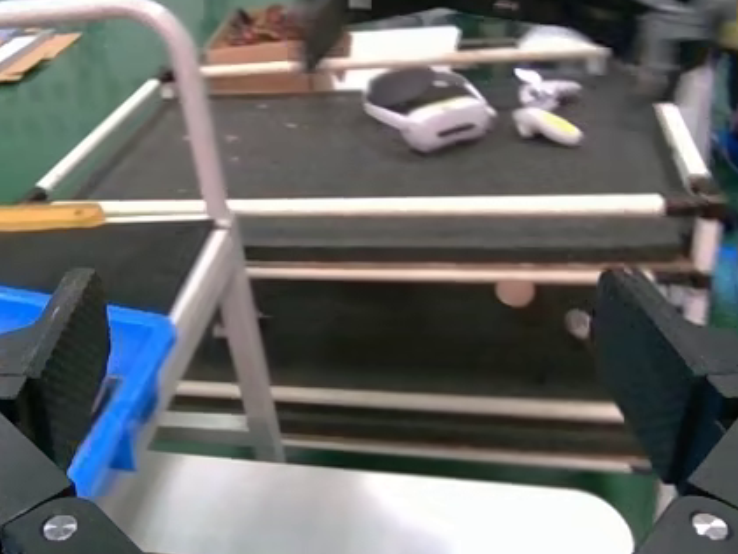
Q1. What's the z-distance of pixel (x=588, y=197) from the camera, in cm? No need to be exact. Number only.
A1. 111

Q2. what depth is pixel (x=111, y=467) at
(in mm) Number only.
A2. 462

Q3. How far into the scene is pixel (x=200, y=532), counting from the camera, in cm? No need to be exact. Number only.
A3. 69

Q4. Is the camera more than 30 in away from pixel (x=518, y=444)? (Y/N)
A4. Y.

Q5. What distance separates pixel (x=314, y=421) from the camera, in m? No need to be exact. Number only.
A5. 1.36

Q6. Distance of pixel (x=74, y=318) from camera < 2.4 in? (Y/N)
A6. N.

